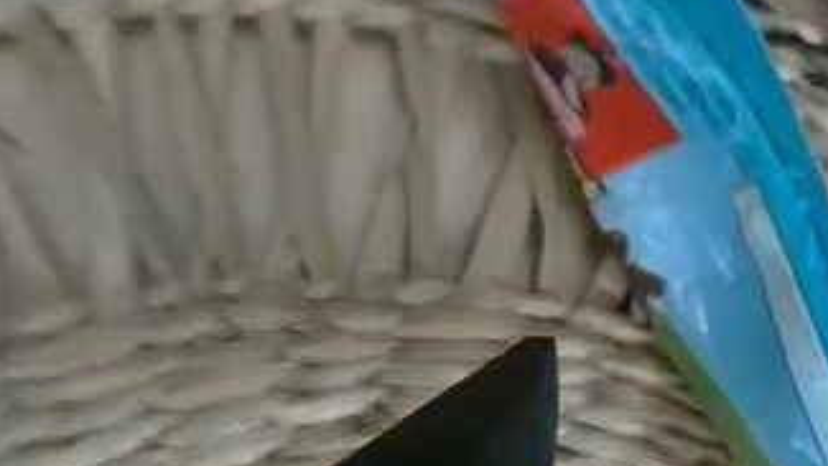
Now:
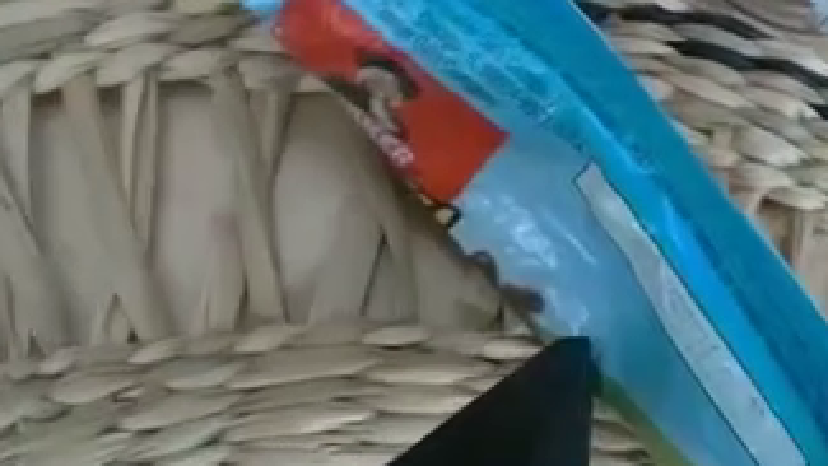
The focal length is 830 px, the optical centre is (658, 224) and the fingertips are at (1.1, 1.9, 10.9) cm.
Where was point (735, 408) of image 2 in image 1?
[826, 430]
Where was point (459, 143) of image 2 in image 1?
[633, 134]
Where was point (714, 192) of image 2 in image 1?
out of view
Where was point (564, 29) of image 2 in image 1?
[749, 54]
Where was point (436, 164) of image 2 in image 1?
[603, 146]
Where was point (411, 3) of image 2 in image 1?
[632, 2]
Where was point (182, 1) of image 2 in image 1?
out of view
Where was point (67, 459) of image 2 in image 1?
[237, 379]
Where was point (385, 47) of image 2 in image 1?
[599, 36]
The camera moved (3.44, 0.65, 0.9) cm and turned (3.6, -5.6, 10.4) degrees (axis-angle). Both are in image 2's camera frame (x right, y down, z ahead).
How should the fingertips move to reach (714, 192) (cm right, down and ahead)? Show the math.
Match in image 1: out of view, so can't triangulate
Depth by eye: about 10.7 cm
Right of the camera = (x - centre x) * depth / focal length = (714 - 658) * 10.7 / 830 = 0.7 cm
Down from the camera = (y - centre y) * depth / focal length = (192 - 224) * 10.7 / 830 = -0.4 cm
From the fingertips = (right, down, depth) - fingertips = (0.7, -0.4, 10.7) - (1.1, 1.9, 10.9) = (-0.4, -2.3, -0.2) cm
Between the fingers? no
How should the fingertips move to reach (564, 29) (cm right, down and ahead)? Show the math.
Match in image 1: (749, 54)
Lens distortion: small
Without the rotation = (749, 54) rotated by (-3.6, 5.6, -10.4) degrees = (802, 85)
Parallax in x = 802 - 564 = 238 px
Pixels from centre = 802 - 658 = 144 px
Depth = (focal length * move right - pixels from centre * move ahead) / parallax = (830 * 3.44 - 144 * 0.9) / 238 = (2855.2 - 129.6) / 238 = 2725.6 / 238 = 11.5 cm
Right of the camera = (x - centre x) * depth / focal length = (564 - 658) * 11.5 / 830 = -1.3 cm
Down from the camera = (y - centre y) * depth / focal length = (29 - 224) * 11.5 / 830 = -2.7 cm
From the fingertips = (right, down, depth) - fingertips = (-1.3, -2.7, 11.5) - (1.1, 1.9, 10.9) = (-2.4, -4.6, 0.6) cm
Between the fingers? no
